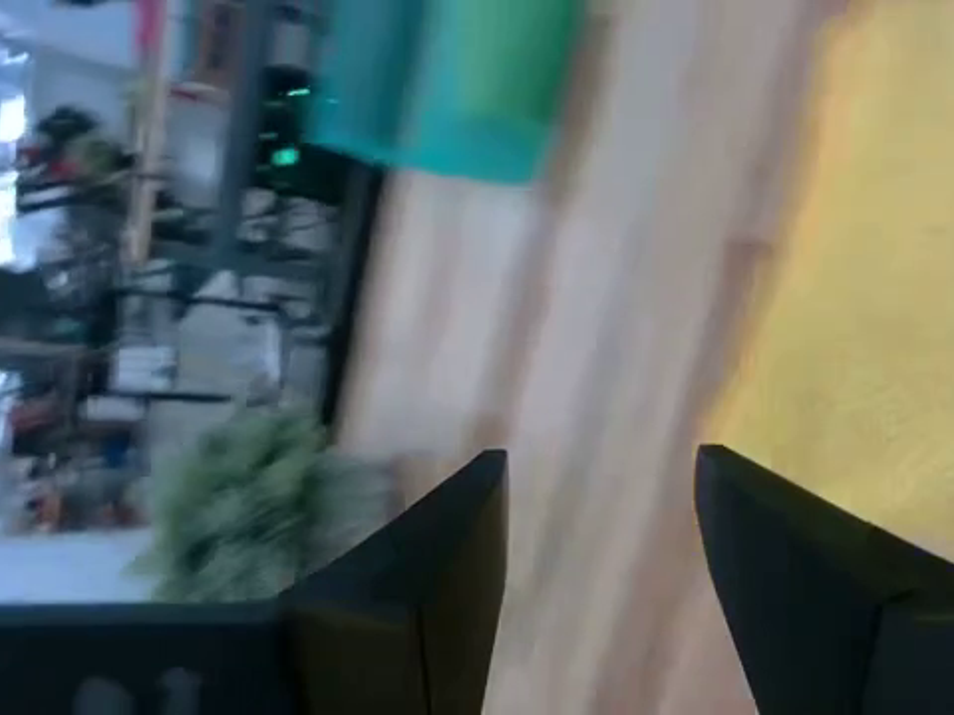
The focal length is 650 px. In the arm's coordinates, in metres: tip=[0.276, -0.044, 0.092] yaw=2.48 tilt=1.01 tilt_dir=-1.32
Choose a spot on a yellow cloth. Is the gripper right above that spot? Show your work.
Yellow cloth: at (951, 388)
Where the gripper would land: (906, 482)
Gap right in the image ≈ 0.015 m
Gap up in the image ≈ 0.025 m
Image right, in the arm's axes = (cos(yaw), sin(yaw)) = (cos(2.48), sin(2.48)) = (-0.789, 0.614)
Image up, in the arm's axes = (-sin(yaw), cos(yaw)) = (-0.614, -0.789)
Move = gap right × image right + gap up × image up = 0.015 × (-0.789, 0.614) + 0.025 × (-0.614, -0.789) = (-0.027, -0.011) m
New position = tip + move = (0.276, -0.044) + (-0.027, -0.011) = (0.249, -0.055) m
Distance to move = √((-0.027)² + (-0.011)²) = 0.029 m
Lined up (within 0.02 m)? 0.029 ≥ 0.02, so no
